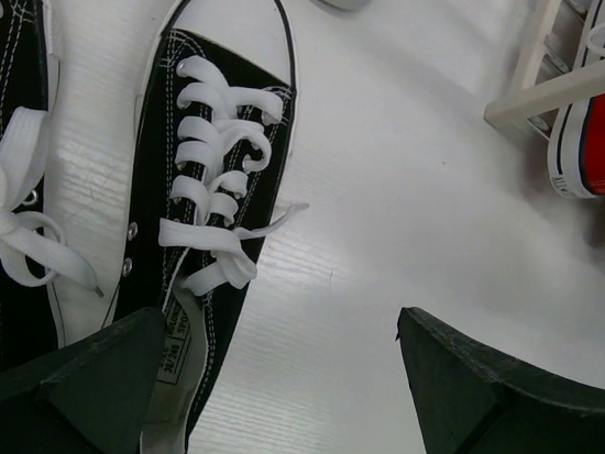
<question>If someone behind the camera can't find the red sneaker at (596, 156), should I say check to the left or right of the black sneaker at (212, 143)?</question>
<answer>Right.</answer>
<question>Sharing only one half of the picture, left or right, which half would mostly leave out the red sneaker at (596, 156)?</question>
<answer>Left.</answer>
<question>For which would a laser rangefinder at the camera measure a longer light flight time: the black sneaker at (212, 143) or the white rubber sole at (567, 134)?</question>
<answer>The white rubber sole.</answer>
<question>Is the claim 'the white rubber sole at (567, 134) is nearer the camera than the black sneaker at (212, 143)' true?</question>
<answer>No.</answer>
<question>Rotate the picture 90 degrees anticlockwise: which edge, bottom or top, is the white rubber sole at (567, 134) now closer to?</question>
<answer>Top.</answer>
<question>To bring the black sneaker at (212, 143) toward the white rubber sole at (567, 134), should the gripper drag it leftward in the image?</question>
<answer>No.</answer>
